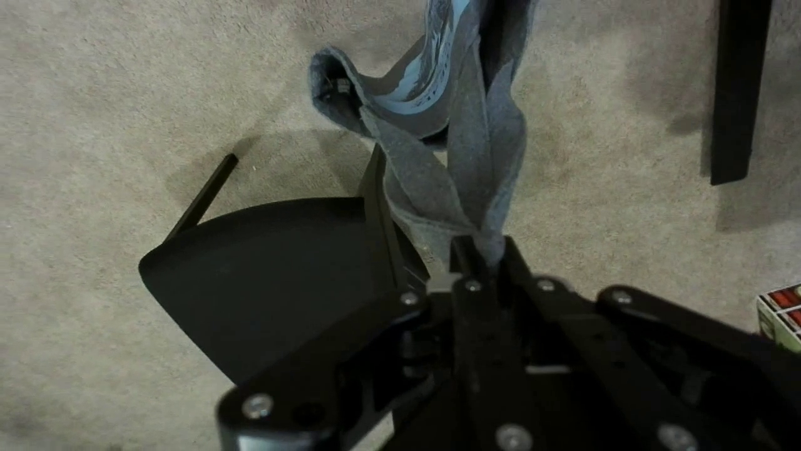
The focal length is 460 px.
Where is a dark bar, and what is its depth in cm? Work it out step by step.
Pixel: (738, 88)
Edges: (715, 90), (759, 93)
Apparent span = sqrt((759 - 715)^2 + (93 - 90)^2) = 44 px
Actual span: about 9.2 cm
Distance = focal length * actual span / apparent span = 460 * 9.2 / 44 = 96.2 cm
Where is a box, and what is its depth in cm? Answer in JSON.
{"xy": [783, 313], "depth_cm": 128.0}
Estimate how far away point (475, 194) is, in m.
0.18
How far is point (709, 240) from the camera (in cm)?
125.7
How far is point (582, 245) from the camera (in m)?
1.27
